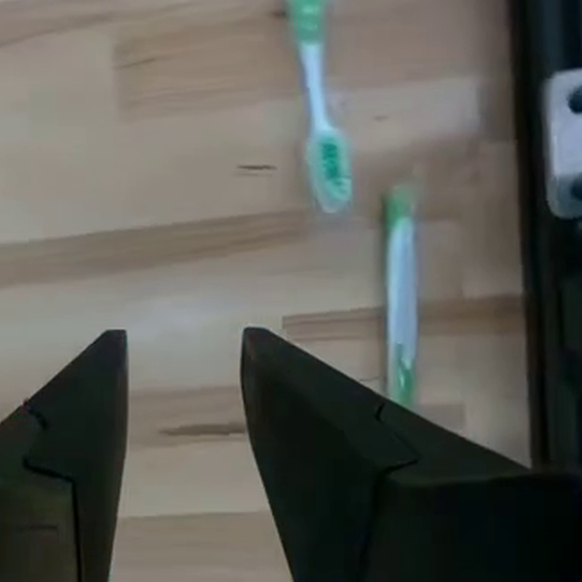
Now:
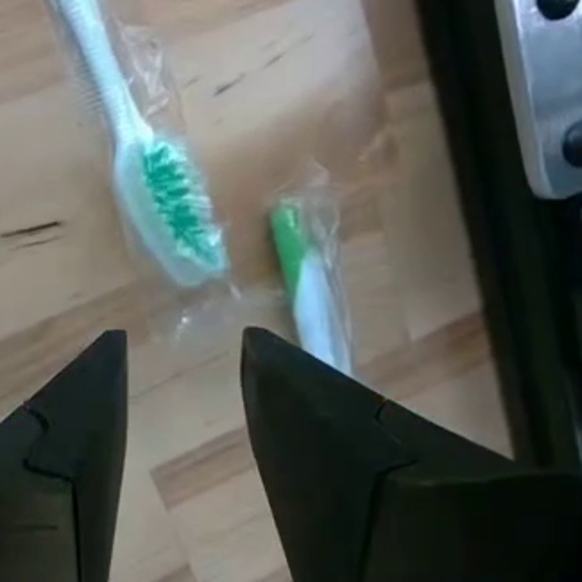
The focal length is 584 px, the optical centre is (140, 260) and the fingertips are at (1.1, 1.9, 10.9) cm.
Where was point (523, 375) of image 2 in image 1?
[540, 342]
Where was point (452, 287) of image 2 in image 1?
[502, 272]
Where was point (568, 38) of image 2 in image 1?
out of view
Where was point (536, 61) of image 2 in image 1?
[560, 135]
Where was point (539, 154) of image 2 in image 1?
[555, 188]
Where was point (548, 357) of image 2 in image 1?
[551, 324]
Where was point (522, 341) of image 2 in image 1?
[540, 315]
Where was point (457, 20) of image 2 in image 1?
[530, 107]
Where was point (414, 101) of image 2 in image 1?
[500, 152]
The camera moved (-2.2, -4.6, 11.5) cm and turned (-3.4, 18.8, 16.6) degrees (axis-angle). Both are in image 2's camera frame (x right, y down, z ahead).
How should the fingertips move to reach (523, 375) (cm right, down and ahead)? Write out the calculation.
In image 1: (540, 342)
Lens distortion: small
With the camera's turn undone = (540, 342) rotated by (3.4, -18.8, -16.6) degrees = (306, 223)
Disparity in x = 306 − 523 = -217 px
Pixels from centre = 306 − 140 = 166 px
Depth = (focal length × move right − pixels from centre × move ahead) / disparity = (584 × (-2.2) − 166 × 11.5) / (-217) = (-1284.8 − 1909) / (-217) = -3193.8 / (-217) = 14.7 cm
Right of the camera ≈ 9.8 cm
Down from the camera ≈ 2.9 cm
Offset = (right, down, depth) − fingertips = (9.8, 2.9, 14.7) − (1.1, 1.9, 10.9) = (8.7, 1.0, 3.8) cm
Would the fingertips close on that exact spot? no
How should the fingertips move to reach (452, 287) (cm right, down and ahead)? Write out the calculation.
In image 1: (502, 272)
Lens distortion: small
With the camera's turn undone = (502, 272) rotated by (3.4, -18.8, -16.6) degrees = (264, 172)
Disparity in x = 264 − 452 = -188 px
Pixels from centre = 264 − 140 = 124 px
Depth = (focal length × move right − pixels from centre × move ahead) / disparity = (584 × (-2.2) − 124 × 11.5) / (-188) = (-1284.8 − 1426) / (-188) = -2710.8 / (-188) = 14.4 cm
Right of the camera = (x − centre x) × depth / focal length = (452 − 140) × 14.4 / 584 = 7.7 cm
Down from the camera = (y − centre y) × depth / focal length = (287 − 260) × 14.4 / 584 = 0.7 cm
Offset = (right, down, depth) − fingertips = (7.7, 0.7, 14.4) − (1.1, 1.9, 10.9) = (6.6, -1.2, 3.5) cm
Would the fingertips close on that exact spot? no
